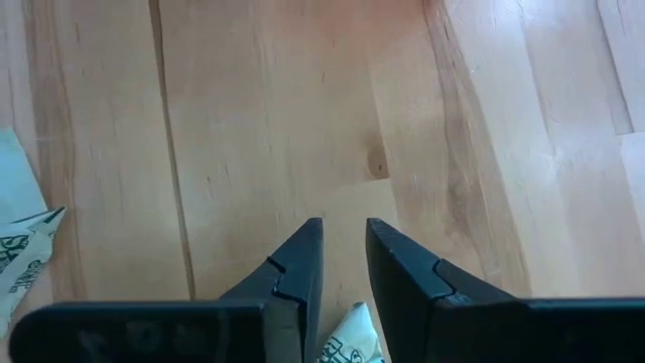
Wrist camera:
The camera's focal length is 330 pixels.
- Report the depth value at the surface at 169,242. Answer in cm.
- ~12.2 cm.
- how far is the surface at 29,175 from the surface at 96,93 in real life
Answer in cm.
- ~3.7 cm.
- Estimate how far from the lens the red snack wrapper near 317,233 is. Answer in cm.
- No red snack wrapper in view.
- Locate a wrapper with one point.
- 355,338
